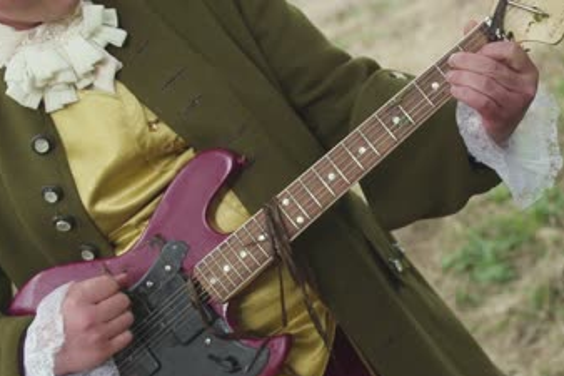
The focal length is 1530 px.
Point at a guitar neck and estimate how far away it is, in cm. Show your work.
Location: (331, 177)
Endpoints: (204, 288), (488, 37)
Apparent size = sqrt((488 - 204)^2 + (288 - 37)^2) = 379 px
Physical size ≈ 44.9 cm
Depth = focal length * physical size / apparent size = 1530 * 44.9 / 379 = 181.3 cm
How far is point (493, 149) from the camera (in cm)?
178.5
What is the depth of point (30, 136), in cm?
189.7
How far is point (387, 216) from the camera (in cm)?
193.5
